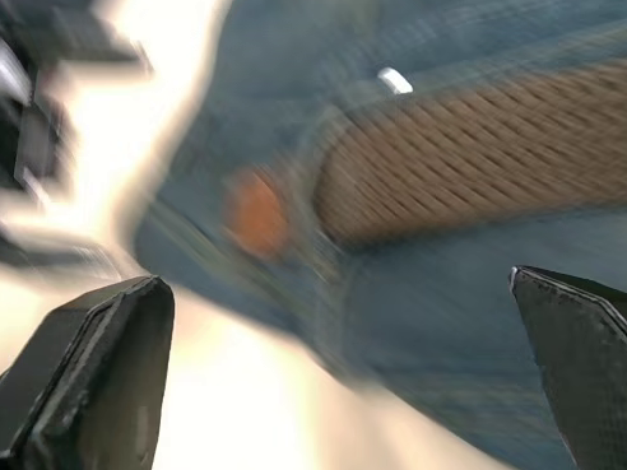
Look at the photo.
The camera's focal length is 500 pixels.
**Could you work out the distance between the spot at pixel (0,96) and the spot at pixel (571,139)? (in centimetres) Number only.**
20.3

**what is distance between the spot at pixel (426,115) and the spot at pixel (572,232)
(in centimetres) Number only.**
6.0

**Quick one: the spot at pixel (363,432) nearer the lens than the spot at pixel (165,347)? (Y/N)**
N

